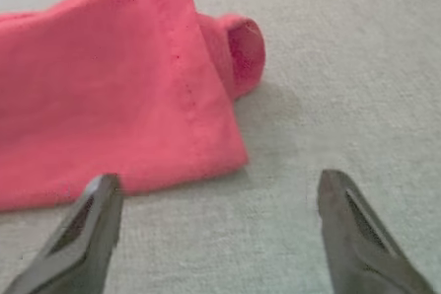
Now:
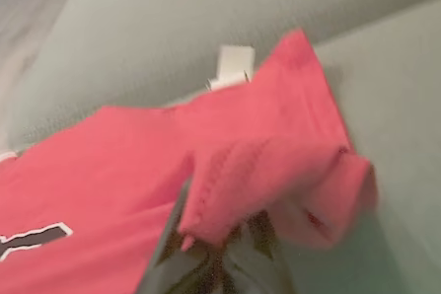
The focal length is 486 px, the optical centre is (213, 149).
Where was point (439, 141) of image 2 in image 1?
[323, 15]
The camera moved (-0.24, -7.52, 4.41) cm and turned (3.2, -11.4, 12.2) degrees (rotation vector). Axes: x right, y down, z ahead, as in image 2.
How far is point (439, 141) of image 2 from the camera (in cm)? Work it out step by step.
Match in image 1: (323, 15)
Lens distortion: small
Corrected for the turn = (323, 15) rotated by (-3.2, 11.4, -12.2) degrees = (397, 5)
Shift in y = 5 − 141 = -136 px
Pixels from centre = 5 − 149 = -144 px
Depth = (focal length × move down − pixels from centre × move ahead) / shift = (486 × (-7.52) − (-144) × 4.41) / (-136) = (-3654.72 − (-635.04)) / (-136) = -3019.68 / (-136) = 22.2 cm
